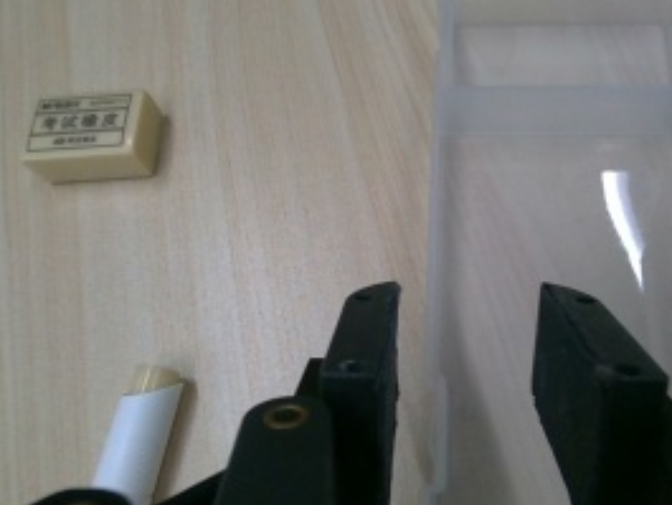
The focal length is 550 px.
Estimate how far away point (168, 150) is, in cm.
16.3
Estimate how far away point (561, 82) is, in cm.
16.4
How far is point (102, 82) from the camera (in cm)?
17.4
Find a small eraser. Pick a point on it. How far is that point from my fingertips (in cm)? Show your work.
Where the fingertips would meet: pixel (456, 318), depth ≈ 11.2 cm
Small eraser: pixel (95, 133), depth ≈ 15.1 cm
Forward = object depth - fingertip depth = 15.1 - 11.2 = 3.9 cm
Right of the fingertips ≈ -9.6 cm
Down from the fingertips ≈ -4.9 cm
Total distance = √(forward² + right² + down²) = √(3.9² + (-9.6)² + (-4.9)²) = 11.5 cm
